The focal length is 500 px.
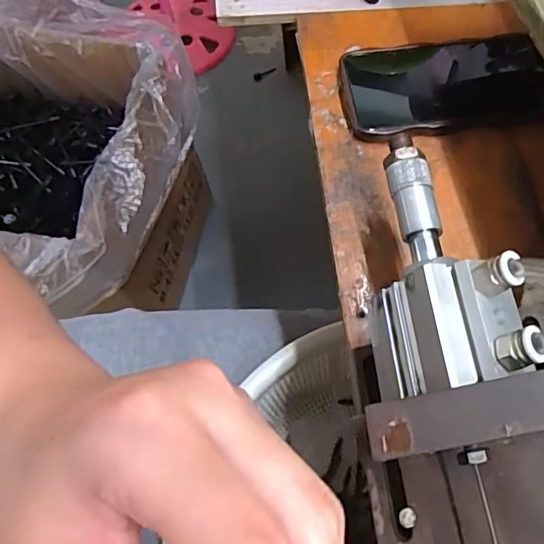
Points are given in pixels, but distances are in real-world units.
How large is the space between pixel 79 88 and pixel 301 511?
2.789ft

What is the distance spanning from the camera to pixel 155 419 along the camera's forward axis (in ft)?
0.45

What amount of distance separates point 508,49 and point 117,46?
0.55m

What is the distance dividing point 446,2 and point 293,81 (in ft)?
2.98

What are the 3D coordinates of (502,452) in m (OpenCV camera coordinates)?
(0.110, 0.083, 0.239)

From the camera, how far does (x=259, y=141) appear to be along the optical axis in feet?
4.22

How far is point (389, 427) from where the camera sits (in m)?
0.20

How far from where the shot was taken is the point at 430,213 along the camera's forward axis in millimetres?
248

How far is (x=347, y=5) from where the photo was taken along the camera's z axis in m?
0.40

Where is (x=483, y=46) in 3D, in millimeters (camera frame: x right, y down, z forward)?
(229, -245, 482)

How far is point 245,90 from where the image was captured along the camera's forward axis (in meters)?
1.26

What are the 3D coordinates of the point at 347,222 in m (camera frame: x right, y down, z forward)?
(0.051, -0.034, 0.326)

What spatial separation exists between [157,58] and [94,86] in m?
0.17

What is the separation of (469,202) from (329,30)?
0.19 m

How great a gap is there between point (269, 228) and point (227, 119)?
29.9 cm

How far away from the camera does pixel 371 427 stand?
0.20 meters

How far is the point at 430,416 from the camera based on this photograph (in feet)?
0.63

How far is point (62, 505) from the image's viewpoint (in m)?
0.14
